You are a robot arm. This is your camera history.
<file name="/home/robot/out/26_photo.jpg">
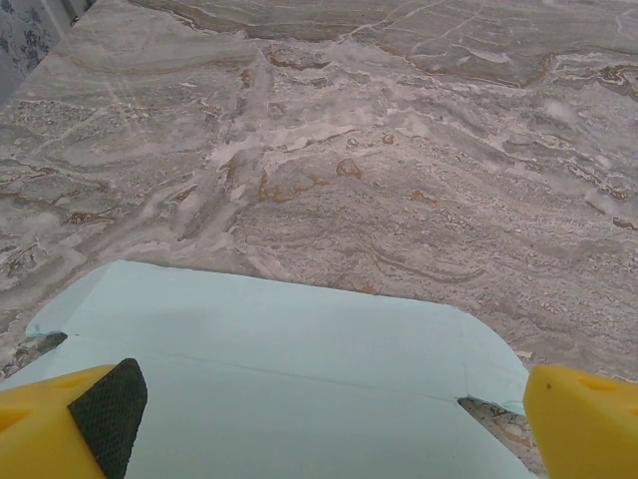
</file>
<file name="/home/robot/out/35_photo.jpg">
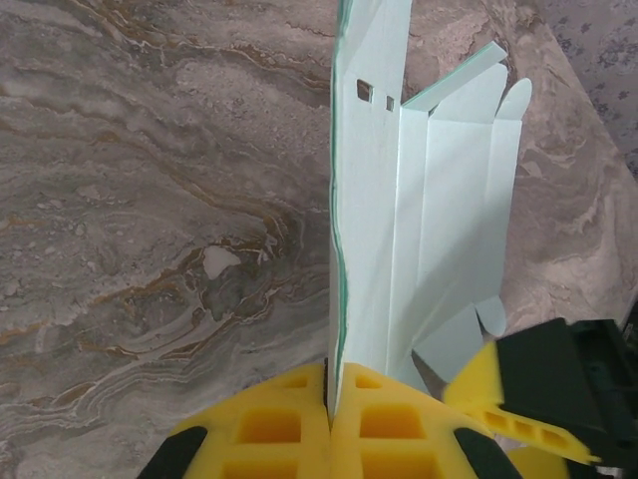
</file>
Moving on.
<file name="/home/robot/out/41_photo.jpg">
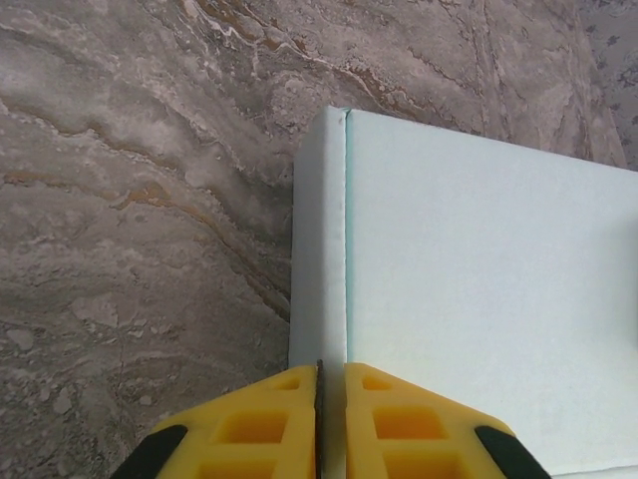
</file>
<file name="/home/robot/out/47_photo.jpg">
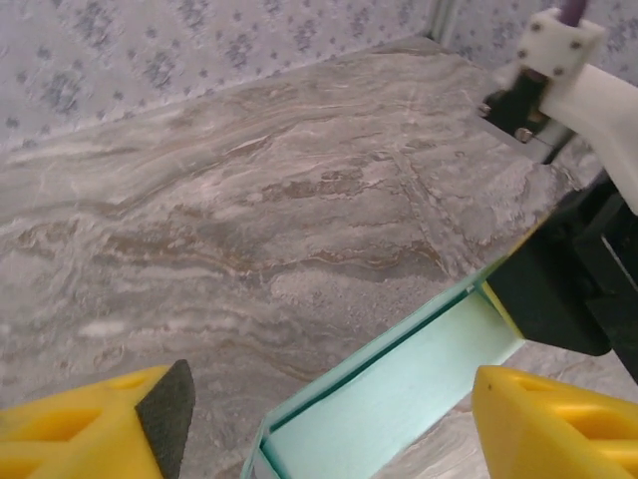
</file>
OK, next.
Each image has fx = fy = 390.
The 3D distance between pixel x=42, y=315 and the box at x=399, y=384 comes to 285 millimetres.
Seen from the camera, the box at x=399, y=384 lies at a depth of 188 millimetres.
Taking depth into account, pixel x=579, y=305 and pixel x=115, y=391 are 174 millimetres apart.
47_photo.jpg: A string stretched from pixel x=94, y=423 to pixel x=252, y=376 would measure 240 millimetres.
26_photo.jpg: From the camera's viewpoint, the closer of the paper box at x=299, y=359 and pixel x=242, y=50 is the paper box at x=299, y=359.
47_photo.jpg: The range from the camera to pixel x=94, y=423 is 64 millimetres.
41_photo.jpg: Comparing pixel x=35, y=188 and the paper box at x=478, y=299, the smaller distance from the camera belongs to pixel x=35, y=188.
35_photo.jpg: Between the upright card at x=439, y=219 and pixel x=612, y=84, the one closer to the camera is the upright card at x=439, y=219.
